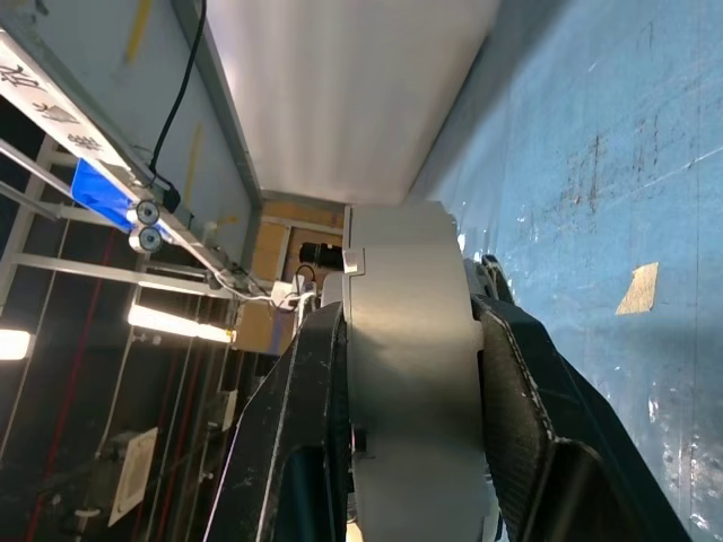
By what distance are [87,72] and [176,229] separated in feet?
0.975

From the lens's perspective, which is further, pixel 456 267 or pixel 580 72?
pixel 580 72

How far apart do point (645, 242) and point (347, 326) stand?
215 millimetres

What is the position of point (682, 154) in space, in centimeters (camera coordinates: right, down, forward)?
(16.1, -5.9, 21.8)

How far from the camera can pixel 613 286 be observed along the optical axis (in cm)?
25.1

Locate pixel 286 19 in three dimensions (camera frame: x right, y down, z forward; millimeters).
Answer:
(-115, -408, 713)

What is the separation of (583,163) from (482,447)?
0.960 feet

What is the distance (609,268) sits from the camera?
10.22 inches

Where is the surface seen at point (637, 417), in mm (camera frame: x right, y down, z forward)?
(132, 69, 209)

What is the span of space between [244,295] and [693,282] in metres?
1.032

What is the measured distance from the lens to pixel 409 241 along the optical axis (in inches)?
3.74

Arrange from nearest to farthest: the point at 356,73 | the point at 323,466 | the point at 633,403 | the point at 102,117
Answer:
the point at 323,466, the point at 633,403, the point at 102,117, the point at 356,73

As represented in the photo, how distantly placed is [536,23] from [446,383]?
1.765 feet

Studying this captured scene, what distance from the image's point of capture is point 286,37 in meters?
0.749

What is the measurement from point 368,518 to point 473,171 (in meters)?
0.600

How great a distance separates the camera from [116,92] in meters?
0.468

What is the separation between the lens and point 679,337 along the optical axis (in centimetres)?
19.6

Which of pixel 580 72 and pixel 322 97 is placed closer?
pixel 580 72

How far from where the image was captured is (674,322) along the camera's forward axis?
20.0 centimetres

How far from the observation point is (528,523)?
0.064m

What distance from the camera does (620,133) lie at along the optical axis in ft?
0.908

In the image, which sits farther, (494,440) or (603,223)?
(603,223)

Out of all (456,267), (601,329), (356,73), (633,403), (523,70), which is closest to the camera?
(456,267)
